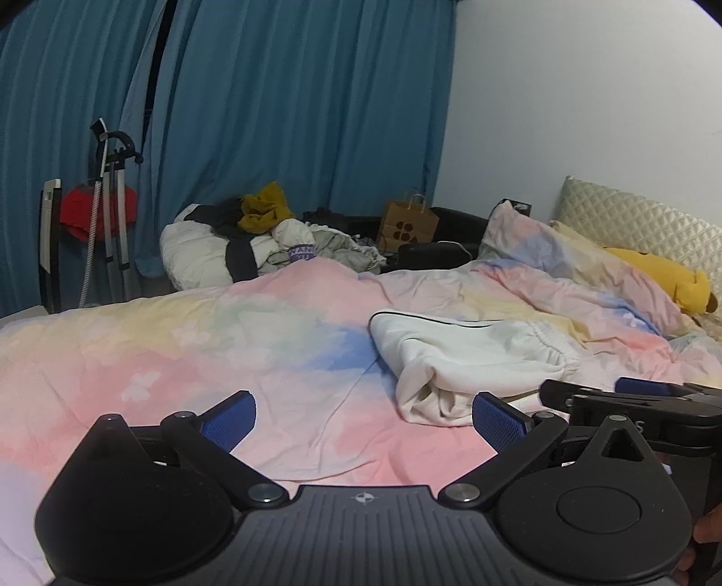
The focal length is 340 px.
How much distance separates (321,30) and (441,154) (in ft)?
3.930

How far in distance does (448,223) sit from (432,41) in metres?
1.354

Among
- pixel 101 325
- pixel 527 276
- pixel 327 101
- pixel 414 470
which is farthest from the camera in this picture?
pixel 327 101

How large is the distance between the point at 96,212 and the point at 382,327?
1.307m

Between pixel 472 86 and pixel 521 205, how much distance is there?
94.2cm

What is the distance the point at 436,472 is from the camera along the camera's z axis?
1.318 ft

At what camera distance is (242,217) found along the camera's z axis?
136.0cm

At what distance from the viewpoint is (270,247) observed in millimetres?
1310

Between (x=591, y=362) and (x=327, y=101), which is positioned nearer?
(x=591, y=362)

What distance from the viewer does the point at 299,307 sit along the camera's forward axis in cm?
73.5

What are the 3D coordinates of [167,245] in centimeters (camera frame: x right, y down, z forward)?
(-83.4, -28.9, 119.3)

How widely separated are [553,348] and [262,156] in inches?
64.37

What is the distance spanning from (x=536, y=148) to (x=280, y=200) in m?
1.411

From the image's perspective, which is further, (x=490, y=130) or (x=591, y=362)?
(x=490, y=130)

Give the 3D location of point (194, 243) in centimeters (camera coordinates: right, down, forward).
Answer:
(-71.2, -29.1, 121.7)

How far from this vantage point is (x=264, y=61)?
131.1 cm

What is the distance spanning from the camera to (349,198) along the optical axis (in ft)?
6.470

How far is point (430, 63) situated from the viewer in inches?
71.56

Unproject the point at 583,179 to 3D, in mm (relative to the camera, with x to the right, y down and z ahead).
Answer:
(1088, -699, 1381)

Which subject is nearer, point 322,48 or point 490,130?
point 322,48

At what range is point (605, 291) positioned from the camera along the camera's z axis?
0.960 meters

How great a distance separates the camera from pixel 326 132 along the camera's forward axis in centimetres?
172.1

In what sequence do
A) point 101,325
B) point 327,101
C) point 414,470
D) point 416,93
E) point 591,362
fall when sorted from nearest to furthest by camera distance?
point 414,470
point 101,325
point 591,362
point 327,101
point 416,93
